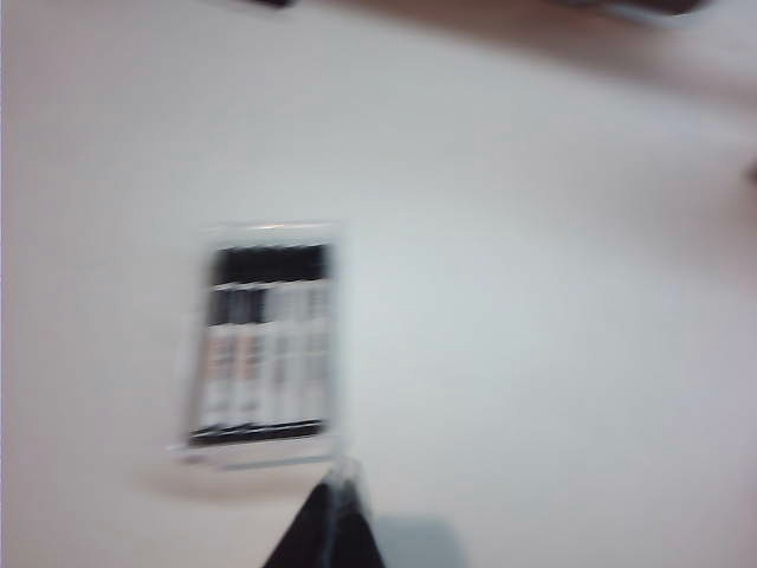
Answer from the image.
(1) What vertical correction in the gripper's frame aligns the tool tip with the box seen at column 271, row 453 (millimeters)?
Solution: down: 195
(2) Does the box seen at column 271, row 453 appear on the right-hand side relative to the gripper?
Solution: no
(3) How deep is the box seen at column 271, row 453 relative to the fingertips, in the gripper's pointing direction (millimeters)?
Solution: 176
